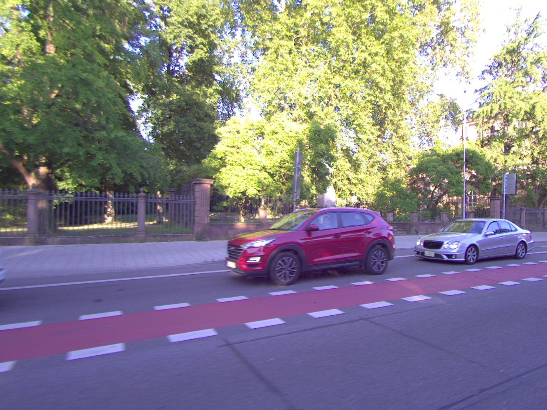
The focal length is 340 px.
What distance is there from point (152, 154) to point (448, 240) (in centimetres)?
1372

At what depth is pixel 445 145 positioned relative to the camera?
87.5 ft

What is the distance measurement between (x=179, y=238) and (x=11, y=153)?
6.74 metres

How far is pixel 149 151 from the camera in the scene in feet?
56.8

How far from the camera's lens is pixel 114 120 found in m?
16.6

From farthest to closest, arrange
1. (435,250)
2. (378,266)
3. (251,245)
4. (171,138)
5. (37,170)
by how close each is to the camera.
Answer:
(171,138) > (37,170) > (435,250) > (378,266) > (251,245)

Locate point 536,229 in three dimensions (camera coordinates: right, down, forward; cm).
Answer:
(2284, 205, 2783)

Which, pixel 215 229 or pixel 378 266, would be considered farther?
pixel 215 229

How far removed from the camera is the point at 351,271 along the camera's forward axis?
8.57 metres

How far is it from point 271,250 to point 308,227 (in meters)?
0.99

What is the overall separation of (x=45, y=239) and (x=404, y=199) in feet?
73.5

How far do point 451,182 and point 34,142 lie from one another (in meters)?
23.2

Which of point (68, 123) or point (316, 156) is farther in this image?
point (316, 156)

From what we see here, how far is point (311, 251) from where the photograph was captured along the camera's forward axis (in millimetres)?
7443

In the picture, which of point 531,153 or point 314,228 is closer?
point 314,228

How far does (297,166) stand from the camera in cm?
1374

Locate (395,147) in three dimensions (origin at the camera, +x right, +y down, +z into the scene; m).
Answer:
(17.28, -7.88, 46.57)

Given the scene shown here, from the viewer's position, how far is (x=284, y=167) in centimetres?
1665

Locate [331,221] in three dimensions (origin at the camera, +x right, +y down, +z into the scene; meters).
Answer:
(1.43, 0.39, 8.16)

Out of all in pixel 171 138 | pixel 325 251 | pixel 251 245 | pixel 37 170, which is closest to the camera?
pixel 251 245

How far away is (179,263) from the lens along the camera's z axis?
10397 mm

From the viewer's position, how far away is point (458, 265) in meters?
9.49

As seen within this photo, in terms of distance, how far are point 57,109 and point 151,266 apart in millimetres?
9270
